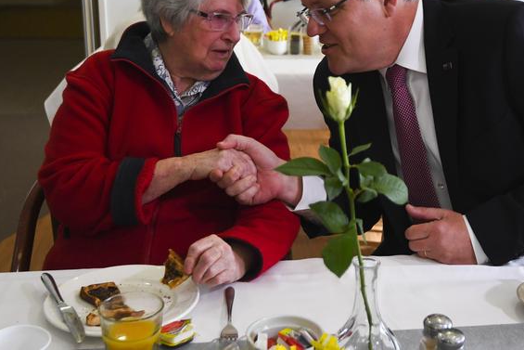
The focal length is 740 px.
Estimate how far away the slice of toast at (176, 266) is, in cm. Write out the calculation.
Edge pixels: (171, 249), (171, 288)
True size across the line of sight ≈ 7.0 cm
Apparent size = 288 - 249 = 39 px
Depth = focal length · true size / apparent size = 740 · 7.0 / 39 = 132.8 cm
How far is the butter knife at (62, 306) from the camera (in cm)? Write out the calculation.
Edge pixels: (45, 272), (83, 341)
True size across the line of sight ≈ 12.7 cm
Apparent size = √((83 - 45)² + (341 - 272)²) = 79 px
Depth = focal length · true size / apparent size = 740 · 12.7 / 79 = 119.0 cm
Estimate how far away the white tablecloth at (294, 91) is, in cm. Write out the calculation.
Edge pixels: (294, 55), (294, 128)
True size across the line of sight ≈ 31.3 cm
Apparent size = 128 - 55 = 73 px
Depth = focal length · true size / apparent size = 740 · 31.3 / 73 = 317.3 cm
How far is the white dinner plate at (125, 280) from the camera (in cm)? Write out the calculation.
Edge pixels: (44, 315), (199, 287)
True size across the line of sight ≈ 27.7 cm
Apparent size = √((199 - 44)² + (315 - 287)²) = 158 px
Depth = focal length · true size / apparent size = 740 · 27.7 / 158 = 129.7 cm
